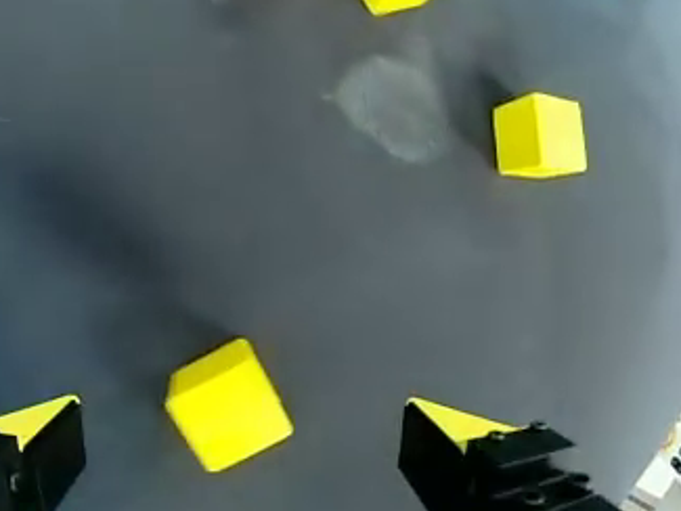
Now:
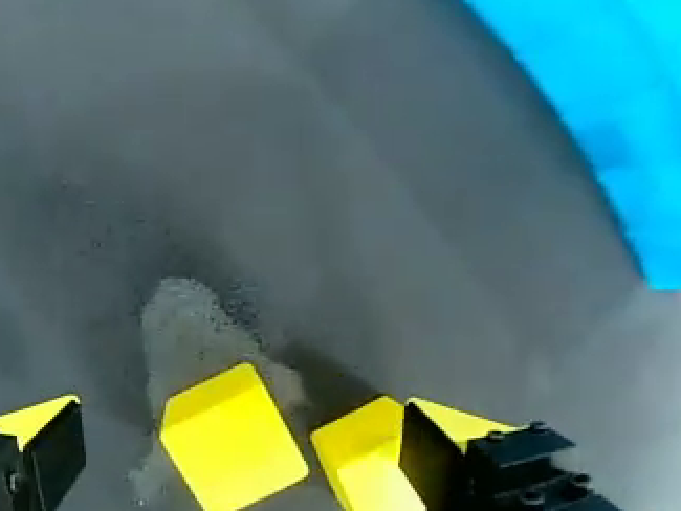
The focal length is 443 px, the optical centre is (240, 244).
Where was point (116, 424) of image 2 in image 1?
out of view
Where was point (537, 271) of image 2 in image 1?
out of view
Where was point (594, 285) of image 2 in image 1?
out of view
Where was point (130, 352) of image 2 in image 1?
out of view
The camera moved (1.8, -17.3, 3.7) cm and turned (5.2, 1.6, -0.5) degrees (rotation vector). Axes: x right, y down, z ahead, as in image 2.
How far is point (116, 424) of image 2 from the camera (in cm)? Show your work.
Same point in image 1: out of view, so can't triangulate
Depth: about 12.8 cm
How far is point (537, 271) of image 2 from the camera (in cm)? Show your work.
Same point in image 1: out of view, so can't triangulate
Depth: about 15.2 cm
